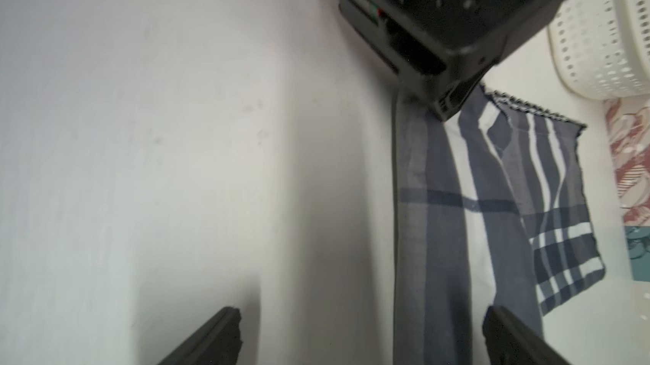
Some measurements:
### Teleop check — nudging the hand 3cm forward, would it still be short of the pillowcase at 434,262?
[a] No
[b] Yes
b

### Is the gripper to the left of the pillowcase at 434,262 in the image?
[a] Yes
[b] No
a

